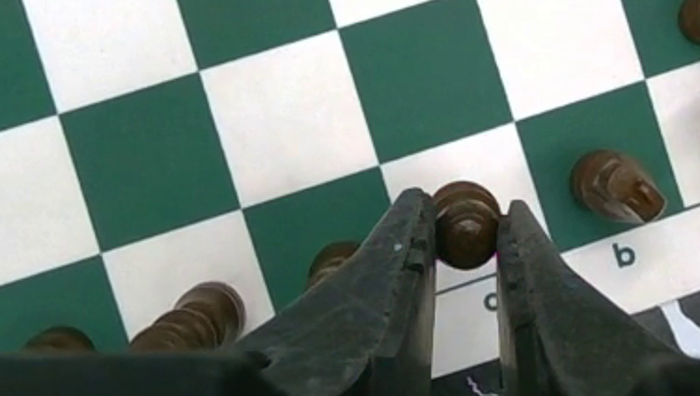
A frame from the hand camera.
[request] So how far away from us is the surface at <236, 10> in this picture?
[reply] Close to 21.0 cm.
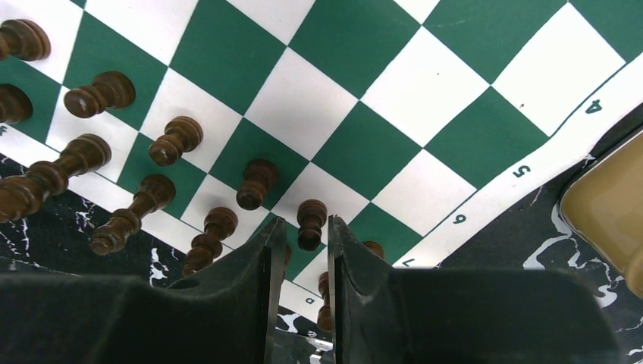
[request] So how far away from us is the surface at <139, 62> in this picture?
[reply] Close to 13.9 cm.
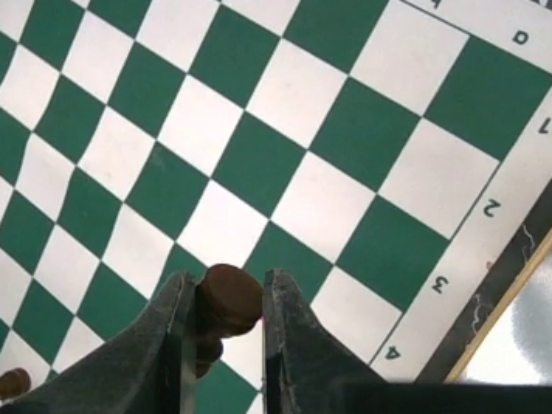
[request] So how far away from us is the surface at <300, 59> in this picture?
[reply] Close to 29.8 cm.
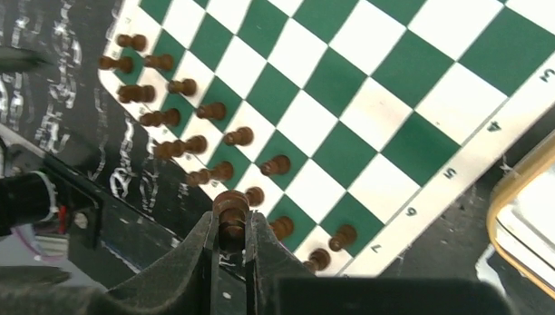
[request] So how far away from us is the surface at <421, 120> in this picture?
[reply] Close to 25.9 cm.
